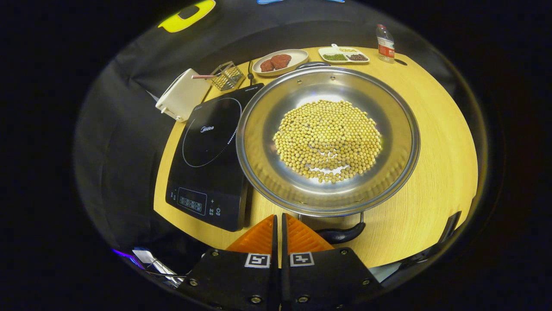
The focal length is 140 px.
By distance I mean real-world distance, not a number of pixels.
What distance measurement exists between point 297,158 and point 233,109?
0.645ft

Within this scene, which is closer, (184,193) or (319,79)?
(319,79)

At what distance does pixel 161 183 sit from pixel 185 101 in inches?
14.30

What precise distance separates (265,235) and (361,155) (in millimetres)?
173

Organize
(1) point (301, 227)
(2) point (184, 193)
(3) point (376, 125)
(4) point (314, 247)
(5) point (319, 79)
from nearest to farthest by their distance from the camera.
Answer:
(4) point (314, 247)
(1) point (301, 227)
(3) point (376, 125)
(5) point (319, 79)
(2) point (184, 193)

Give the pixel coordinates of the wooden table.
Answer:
(431,172)

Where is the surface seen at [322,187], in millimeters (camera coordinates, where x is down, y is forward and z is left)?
(45, 178, -62)

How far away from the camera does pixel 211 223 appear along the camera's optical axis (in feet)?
0.672

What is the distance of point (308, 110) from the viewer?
23.2 centimetres

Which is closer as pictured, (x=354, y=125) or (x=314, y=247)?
(x=314, y=247)

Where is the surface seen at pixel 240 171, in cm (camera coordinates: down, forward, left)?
(2.4, 22.2, 6.0)

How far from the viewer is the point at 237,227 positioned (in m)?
0.189

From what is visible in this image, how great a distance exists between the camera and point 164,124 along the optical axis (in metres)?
0.555

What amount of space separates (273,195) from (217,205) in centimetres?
12.1

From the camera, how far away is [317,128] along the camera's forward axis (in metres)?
0.216

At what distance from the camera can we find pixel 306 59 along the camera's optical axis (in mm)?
324

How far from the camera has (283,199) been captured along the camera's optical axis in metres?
0.155

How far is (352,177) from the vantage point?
171 mm
